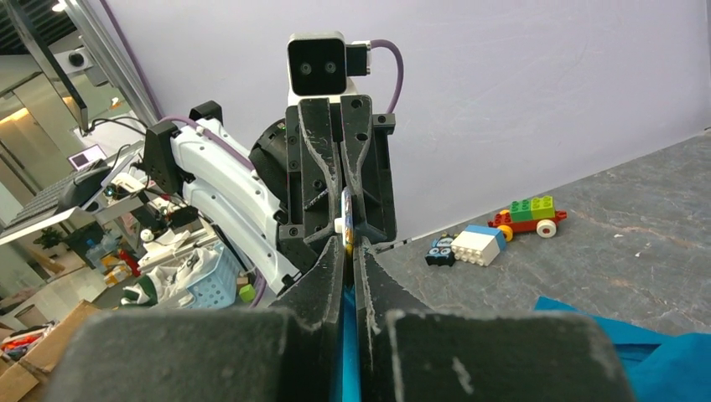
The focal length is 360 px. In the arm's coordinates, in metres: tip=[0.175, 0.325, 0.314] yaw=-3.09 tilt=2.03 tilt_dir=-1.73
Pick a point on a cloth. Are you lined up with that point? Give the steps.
Cloth: pixel (665, 360)
Going straight down, the gripper lands at: (349, 242)
Gap right in the image: about 0.189 m
Gap up in the image: about 0.115 m (measured in the arm's xy plane; from this camera angle, the point appears below the landing spot)
Image right, in the arm's axes = (cos(yaw), sin(yaw)) = (cos(-3.09), sin(-3.09)) = (-0.999, -0.052)
Image up, in the arm's axes = (-sin(yaw), cos(yaw)) = (0.052, -0.999)
Move = gap right * image right + gap up * image up = 0.189 * (-0.999, -0.052) + 0.115 * (0.052, -0.999) = (-0.183, -0.125) m
New position = tip + move = (0.175, 0.325) + (-0.183, -0.125) = (-0.008, 0.200) m
Distance to move = sqrt((-0.183)^2 + (-0.125)^2) = 0.222 m
Lined up (within 0.02 m)? 0.222 >= 0.02, so no
